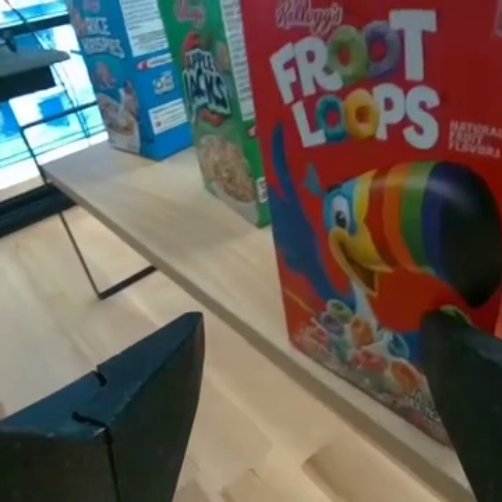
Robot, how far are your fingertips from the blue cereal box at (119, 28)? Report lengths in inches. 10.8
